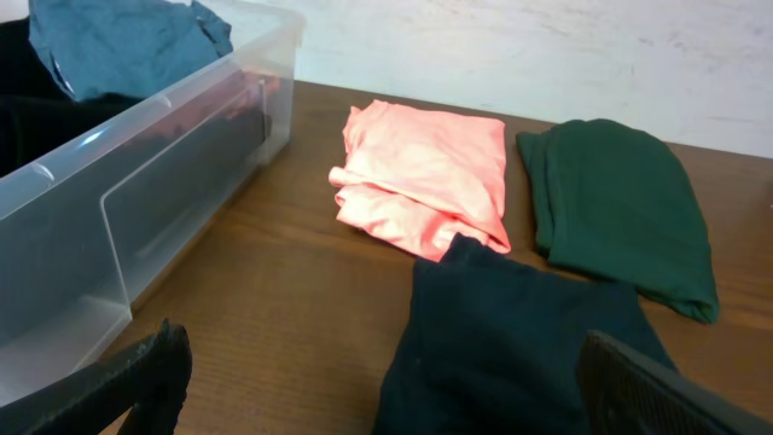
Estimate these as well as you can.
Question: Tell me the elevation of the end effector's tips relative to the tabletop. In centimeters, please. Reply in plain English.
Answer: The fingertips are 14.9 centimetres off the tabletop.

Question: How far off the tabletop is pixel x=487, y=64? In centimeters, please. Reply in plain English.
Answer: Relative to the tabletop, the height of pixel x=487, y=64 is 6.2 centimetres.

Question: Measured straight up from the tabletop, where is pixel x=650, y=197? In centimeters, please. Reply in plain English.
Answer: Pixel x=650, y=197 is 4.2 centimetres above the tabletop.

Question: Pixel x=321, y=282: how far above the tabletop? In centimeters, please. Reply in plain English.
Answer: Measured up from the tabletop, pixel x=321, y=282 is at 0.0 centimetres.

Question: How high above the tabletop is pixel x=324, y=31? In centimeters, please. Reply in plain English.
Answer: Pixel x=324, y=31 is 7.3 centimetres above the tabletop.

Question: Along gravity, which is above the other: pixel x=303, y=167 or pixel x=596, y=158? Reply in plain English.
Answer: Of pixel x=303, y=167 and pixel x=596, y=158, pixel x=596, y=158 is higher.

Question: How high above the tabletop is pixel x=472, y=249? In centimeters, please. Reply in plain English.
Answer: Measured up from the tabletop, pixel x=472, y=249 is at 2.3 centimetres.

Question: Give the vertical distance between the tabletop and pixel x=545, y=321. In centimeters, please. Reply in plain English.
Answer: Measured up from the tabletop, pixel x=545, y=321 is at 2.4 centimetres.

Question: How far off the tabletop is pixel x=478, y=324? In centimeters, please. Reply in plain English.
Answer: Pixel x=478, y=324 is 2.6 centimetres above the tabletop.

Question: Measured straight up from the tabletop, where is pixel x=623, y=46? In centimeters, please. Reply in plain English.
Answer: Relative to the tabletop, the height of pixel x=623, y=46 is 11.4 centimetres.

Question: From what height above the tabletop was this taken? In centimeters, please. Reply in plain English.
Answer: The camera is 23.6 centimetres above the tabletop.

